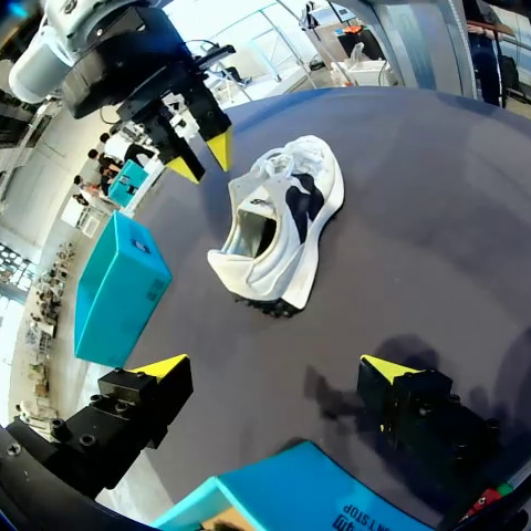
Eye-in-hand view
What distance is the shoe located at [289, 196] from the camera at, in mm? Roughly 260 mm
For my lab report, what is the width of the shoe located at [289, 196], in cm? Roughly 11.7 cm
